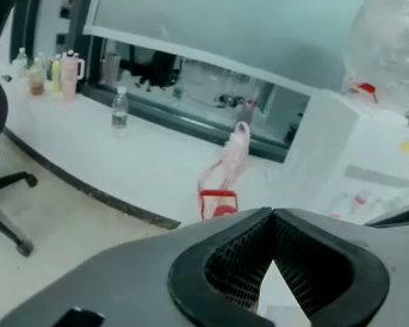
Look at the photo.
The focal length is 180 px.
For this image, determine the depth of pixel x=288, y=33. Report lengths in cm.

Looks like 62.1 cm.

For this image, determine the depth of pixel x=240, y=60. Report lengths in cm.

Looks like 75.5 cm.

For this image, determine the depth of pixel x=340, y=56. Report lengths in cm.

Looks like 59.0 cm.

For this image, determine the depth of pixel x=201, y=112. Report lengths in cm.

Looks like 106.6 cm.

